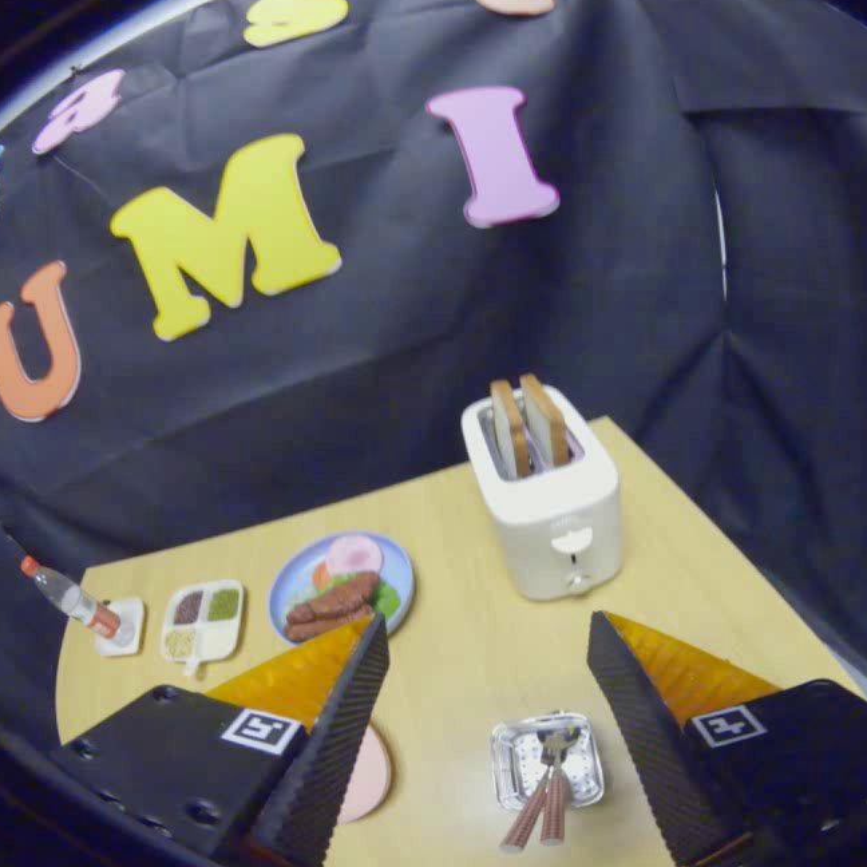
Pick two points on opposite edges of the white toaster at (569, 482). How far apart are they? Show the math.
Physical size ≈ 11.6 cm
Edge pixels: (488, 511), (614, 466)
Size in pixels = √((614 − 488)² + (511 − 466)²) = 134 px
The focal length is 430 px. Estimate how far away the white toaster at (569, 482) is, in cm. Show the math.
Distance = focal length × physical size / size in pixels = 430 × 11.6 / 134 = 37.2 cm
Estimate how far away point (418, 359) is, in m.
0.708
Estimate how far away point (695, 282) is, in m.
0.709
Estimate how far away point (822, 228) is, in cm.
43.9
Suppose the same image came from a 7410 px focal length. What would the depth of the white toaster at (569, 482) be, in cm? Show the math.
Distance = focal length × physical size / size in pixels = 7410 × 11.6 / 134 = 641.5 cm
